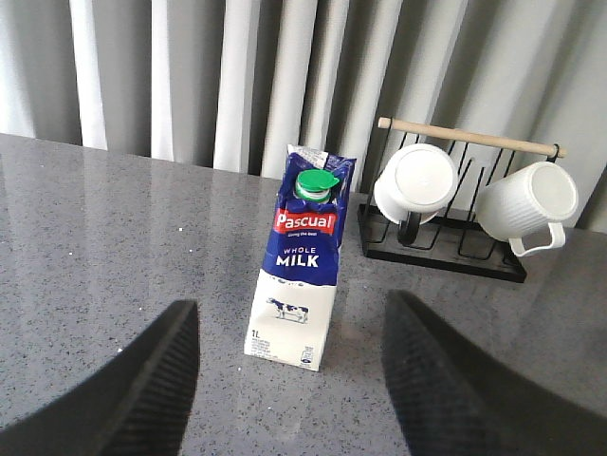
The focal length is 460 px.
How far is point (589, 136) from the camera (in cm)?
74.9
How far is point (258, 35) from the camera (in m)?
0.710
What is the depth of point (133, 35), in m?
0.732
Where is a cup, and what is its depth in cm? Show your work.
Location: (532, 199)
Edges: (512, 174), (549, 248)
Size in pixels = √((549 − 512)² + (248 − 174)²) = 83 px
True size ≈ 10.2 cm
Distance = focal length × true size ÷ size in pixels = 460 × 10.2 ÷ 83 = 56.5 cm
